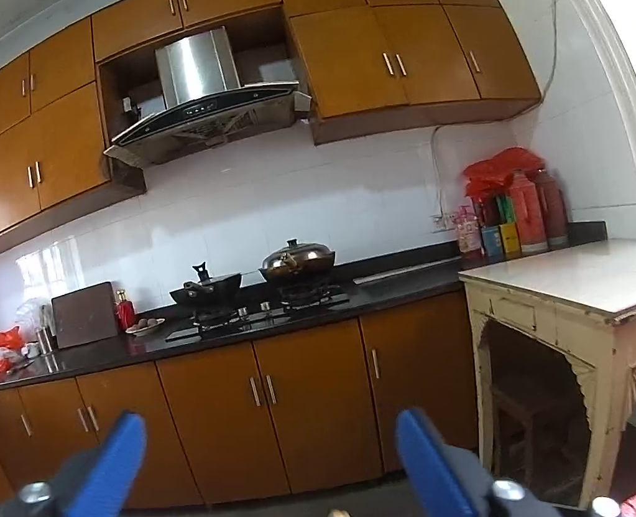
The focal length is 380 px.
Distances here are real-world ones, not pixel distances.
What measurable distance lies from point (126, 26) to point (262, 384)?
66.76 inches

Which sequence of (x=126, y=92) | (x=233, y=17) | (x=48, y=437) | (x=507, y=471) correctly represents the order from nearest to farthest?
1. (x=507, y=471)
2. (x=48, y=437)
3. (x=233, y=17)
4. (x=126, y=92)

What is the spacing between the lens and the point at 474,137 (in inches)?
72.16

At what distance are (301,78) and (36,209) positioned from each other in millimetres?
1329

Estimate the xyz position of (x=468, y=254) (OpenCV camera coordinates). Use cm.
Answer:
(72.8, -3.6, 175.5)

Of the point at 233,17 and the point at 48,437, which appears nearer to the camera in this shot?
the point at 48,437

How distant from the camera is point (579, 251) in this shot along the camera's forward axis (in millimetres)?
1151

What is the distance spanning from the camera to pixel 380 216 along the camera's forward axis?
5.954ft

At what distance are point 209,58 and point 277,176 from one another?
0.649 m

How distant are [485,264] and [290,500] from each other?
1252mm

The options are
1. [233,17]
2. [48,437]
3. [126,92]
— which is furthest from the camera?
[126,92]

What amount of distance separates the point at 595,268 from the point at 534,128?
1.131 m

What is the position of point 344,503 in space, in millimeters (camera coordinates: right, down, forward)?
(123, 914, 1235)

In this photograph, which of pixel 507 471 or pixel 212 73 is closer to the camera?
pixel 507 471

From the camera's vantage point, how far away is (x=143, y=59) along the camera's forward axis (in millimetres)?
1518

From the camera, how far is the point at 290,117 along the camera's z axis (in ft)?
5.450

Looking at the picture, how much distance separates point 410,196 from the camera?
1.821 metres

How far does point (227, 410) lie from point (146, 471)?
473 mm

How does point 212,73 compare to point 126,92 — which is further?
point 126,92

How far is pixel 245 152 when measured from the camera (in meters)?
1.787

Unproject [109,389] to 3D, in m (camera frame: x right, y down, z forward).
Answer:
(-0.783, 0.478, 1.220)

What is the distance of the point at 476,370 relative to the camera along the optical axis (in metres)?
1.231

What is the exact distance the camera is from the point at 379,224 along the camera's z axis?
5.956ft
